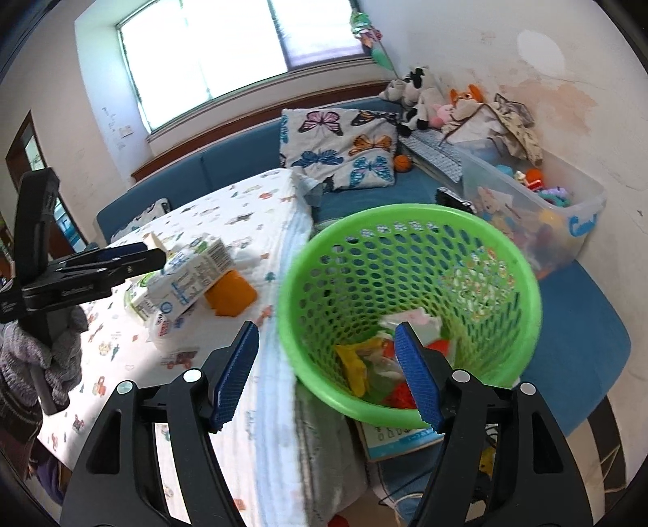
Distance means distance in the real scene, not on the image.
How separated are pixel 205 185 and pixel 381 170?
97.3cm

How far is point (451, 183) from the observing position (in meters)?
0.808

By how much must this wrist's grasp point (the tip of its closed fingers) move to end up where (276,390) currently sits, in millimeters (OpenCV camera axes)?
(-42, 69, 55)

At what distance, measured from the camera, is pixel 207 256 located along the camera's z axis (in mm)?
257

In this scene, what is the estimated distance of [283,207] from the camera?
0.423 meters

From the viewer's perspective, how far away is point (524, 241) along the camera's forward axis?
18.25 inches

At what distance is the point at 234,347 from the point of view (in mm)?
90

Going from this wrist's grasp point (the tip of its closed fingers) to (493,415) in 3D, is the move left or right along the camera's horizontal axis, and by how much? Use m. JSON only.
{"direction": "right", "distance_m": 0.054}

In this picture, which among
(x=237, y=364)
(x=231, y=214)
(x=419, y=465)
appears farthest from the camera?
(x=231, y=214)

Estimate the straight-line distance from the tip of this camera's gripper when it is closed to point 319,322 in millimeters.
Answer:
179

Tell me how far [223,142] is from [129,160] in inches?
38.62

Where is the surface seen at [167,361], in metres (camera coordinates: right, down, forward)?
(-0.181, 0.115, 0.227)

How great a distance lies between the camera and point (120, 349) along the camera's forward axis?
0.256 meters

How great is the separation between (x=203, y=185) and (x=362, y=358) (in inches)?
51.96

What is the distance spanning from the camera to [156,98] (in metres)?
1.456

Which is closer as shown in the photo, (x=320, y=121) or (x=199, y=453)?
(x=199, y=453)

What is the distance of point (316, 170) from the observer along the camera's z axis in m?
1.110

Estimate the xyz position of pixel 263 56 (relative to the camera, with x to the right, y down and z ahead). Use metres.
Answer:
(-0.499, -1.639, 1.454)

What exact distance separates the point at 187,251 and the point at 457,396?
303mm

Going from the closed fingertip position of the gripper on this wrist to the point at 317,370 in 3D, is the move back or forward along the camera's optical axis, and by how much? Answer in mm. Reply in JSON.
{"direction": "forward", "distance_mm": 68}

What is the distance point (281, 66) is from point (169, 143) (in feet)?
3.762

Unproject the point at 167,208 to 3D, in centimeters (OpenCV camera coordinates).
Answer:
(-96.9, -32.1, 127.6)

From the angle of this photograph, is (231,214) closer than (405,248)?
No

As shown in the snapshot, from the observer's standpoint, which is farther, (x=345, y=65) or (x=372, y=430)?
(x=345, y=65)

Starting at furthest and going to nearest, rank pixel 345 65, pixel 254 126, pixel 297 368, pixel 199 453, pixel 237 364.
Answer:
pixel 345 65 > pixel 254 126 > pixel 297 368 > pixel 237 364 > pixel 199 453

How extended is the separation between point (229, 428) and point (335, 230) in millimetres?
250

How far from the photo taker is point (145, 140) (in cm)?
156.4
